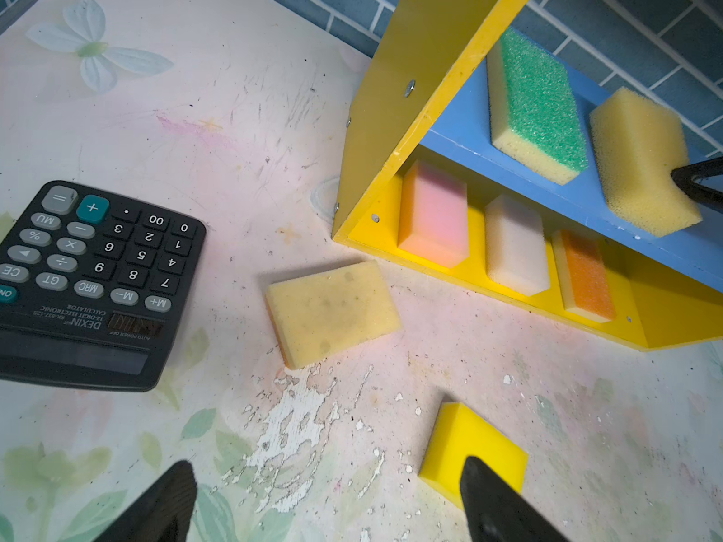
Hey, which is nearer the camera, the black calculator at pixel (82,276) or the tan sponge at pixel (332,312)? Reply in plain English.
Going with the black calculator.
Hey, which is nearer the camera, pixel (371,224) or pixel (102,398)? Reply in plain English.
Going with pixel (102,398).
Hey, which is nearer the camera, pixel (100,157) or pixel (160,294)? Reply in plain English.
Going with pixel (160,294).
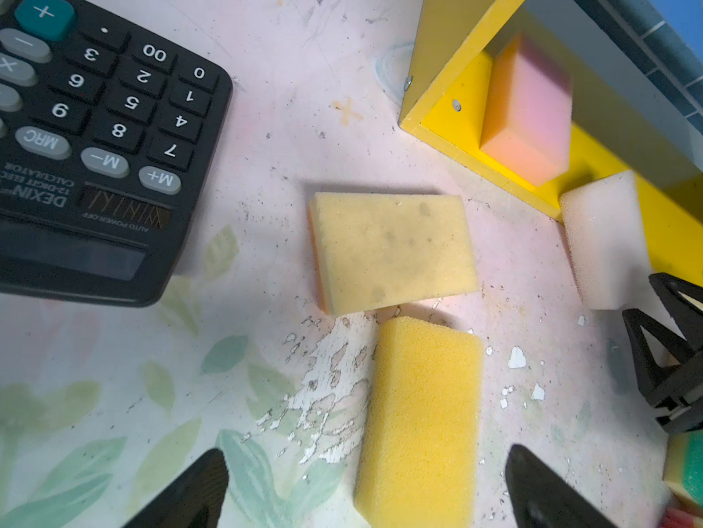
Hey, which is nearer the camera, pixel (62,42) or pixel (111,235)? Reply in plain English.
Going with pixel (111,235).
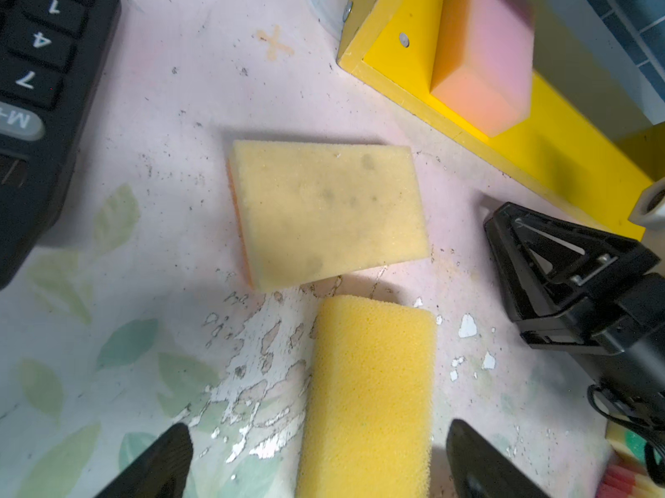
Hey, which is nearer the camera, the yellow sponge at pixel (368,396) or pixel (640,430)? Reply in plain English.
Going with the yellow sponge at pixel (368,396).
